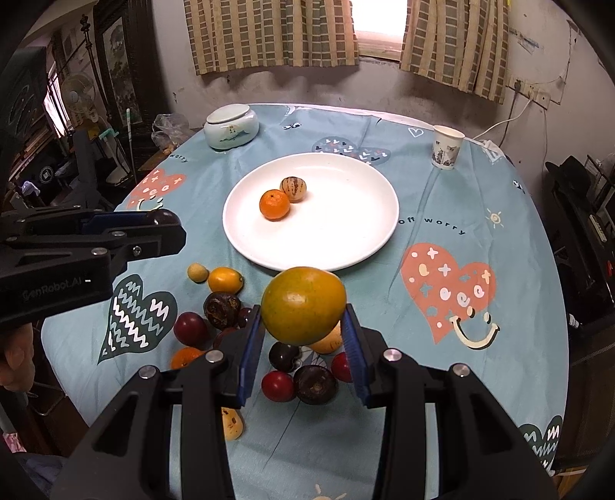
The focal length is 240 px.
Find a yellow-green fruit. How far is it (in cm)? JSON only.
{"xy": [304, 301], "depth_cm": 10.1}
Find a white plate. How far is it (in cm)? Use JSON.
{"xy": [346, 215], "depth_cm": 34.4}
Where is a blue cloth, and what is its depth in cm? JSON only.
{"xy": [475, 214], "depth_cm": 33.2}
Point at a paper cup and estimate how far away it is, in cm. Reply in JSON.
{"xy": [447, 139], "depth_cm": 36.9}
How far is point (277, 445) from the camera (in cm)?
17.5
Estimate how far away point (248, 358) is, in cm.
8.2
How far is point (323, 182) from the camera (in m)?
0.394
